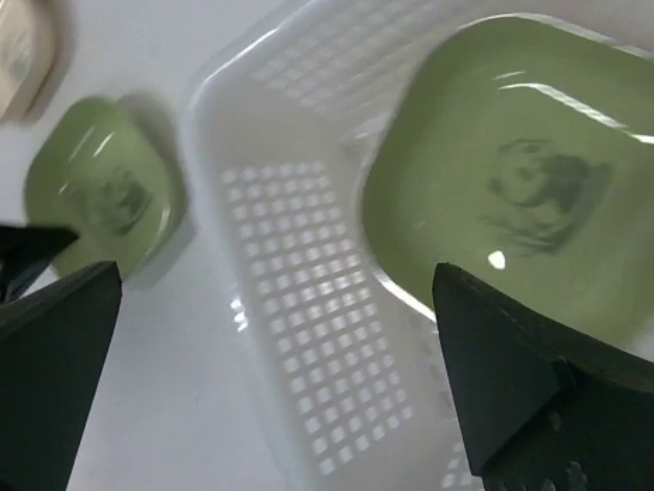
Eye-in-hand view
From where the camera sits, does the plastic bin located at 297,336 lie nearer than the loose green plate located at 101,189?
Yep.
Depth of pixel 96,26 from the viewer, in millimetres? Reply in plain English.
The range from the camera to pixel 96,26 is 454 mm.
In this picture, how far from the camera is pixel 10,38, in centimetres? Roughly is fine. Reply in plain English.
Measured from the camera, pixel 10,38 is 52 cm away.
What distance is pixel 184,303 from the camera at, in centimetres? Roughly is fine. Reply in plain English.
In this image, the depth of pixel 184,303 is roughly 43 cm.
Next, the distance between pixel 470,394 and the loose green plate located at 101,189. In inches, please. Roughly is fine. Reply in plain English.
Pixel 470,394 and the loose green plate located at 101,189 sit about 16 in from each other.
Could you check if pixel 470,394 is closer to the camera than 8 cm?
Nope.
